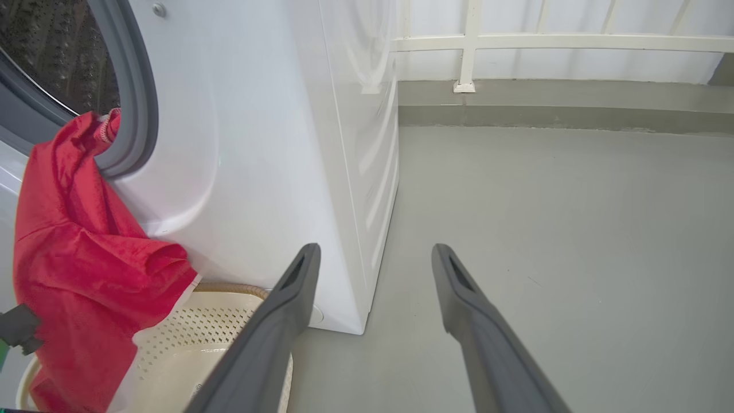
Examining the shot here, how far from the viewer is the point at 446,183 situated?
0.807 meters

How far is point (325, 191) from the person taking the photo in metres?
0.251

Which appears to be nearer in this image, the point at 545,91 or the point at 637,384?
the point at 637,384

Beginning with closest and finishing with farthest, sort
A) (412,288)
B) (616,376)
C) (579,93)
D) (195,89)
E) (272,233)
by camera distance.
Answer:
(195,89) < (272,233) < (616,376) < (412,288) < (579,93)

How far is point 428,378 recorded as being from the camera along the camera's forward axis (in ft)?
1.387

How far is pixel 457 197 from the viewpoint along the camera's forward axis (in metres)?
0.760

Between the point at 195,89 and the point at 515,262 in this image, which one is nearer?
the point at 195,89

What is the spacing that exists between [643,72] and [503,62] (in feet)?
1.689

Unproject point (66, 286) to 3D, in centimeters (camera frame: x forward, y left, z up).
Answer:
(29.6, 33.6, -5.7)

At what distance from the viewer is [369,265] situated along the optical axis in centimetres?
45.8

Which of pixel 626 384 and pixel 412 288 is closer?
pixel 626 384

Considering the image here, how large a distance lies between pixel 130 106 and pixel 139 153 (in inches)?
2.33

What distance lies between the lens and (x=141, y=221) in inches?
14.78

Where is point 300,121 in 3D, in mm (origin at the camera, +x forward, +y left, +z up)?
(206, 51, 82)

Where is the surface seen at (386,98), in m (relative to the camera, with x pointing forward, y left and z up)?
(0.493, -0.027, 0.237)

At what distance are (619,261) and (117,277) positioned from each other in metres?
0.829

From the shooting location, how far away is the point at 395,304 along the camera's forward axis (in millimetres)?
528

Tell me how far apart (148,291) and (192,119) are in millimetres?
232

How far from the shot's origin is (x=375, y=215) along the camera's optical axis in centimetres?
47.4

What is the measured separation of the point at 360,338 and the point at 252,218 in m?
0.290

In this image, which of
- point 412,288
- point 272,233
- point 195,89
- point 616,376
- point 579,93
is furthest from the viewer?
point 579,93

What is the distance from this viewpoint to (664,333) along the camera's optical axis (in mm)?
437

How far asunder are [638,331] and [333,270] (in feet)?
1.637
